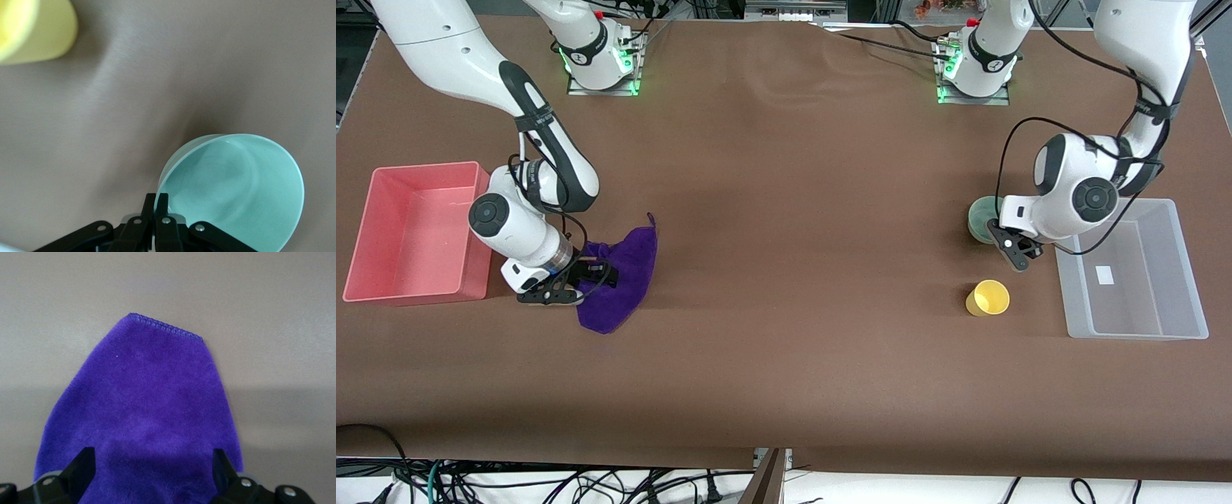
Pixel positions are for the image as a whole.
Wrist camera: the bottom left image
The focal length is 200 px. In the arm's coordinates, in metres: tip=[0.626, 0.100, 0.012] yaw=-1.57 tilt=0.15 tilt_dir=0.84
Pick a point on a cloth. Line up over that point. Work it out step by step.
Cloth: at (142, 409)
Going straight down, the gripper lands at: (156, 450)
Gap right in the picture ~ -0.013 m
Gap up in the picture ~ 0.033 m
Picture right, in the arm's axes = (cos(yaw), sin(yaw)) = (cos(-1.57), sin(-1.57)) = (0.001, -1.000)
Picture up, in the arm's axes = (-sin(yaw), cos(yaw)) = (1.000, 0.001)
Move = gap right * picture right + gap up * picture up = -0.013 * (0.001, -1.000) + 0.033 * (1.000, 0.001) = (0.033, 0.013) m
Goal = tip + move = (0.626, 0.100) + (0.033, 0.013) = (0.659, 0.113) m
Length of the move = sqrt(0.033**2 + 0.013**2) = 0.035 m
Lined up before moving (within 0.02 m)? 0.035 >= 0.02, so no
